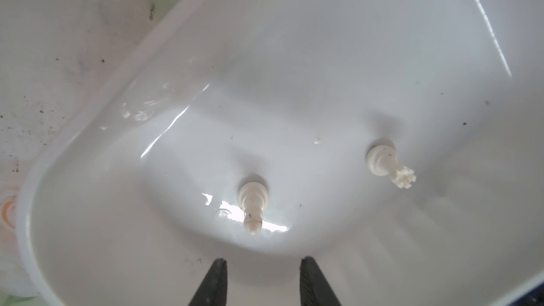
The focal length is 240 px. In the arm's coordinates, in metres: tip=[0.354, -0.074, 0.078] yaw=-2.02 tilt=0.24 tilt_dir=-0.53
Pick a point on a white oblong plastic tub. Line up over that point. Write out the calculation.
White oblong plastic tub: at (438, 41)
Spot straight below the gripper: (261, 215)
Error right in the picture ≈ 0.099 m
Error up in the picture ≈ 0.088 m
Picture right, in the arm's axes = (cos(yaw), sin(yaw)) = (cos(-2.02), sin(-2.02)) = (-0.434, -0.901)
Picture up, in the arm's axes = (-sin(yaw), cos(yaw)) = (0.901, -0.434)
Move = error right × picture right + error up × picture up = 0.099 × (-0.434, -0.901) + 0.088 × (0.901, -0.434) = (0.036, -0.127) m
New position = tip + move = (0.354, -0.074) + (0.036, -0.127) = (0.390, -0.201) m
Distance to move = √(0.036² + (-0.127)²) = 0.132 m
Lined up before the move (within 0.02 m)? 0.132 ≥ 0.02, so no
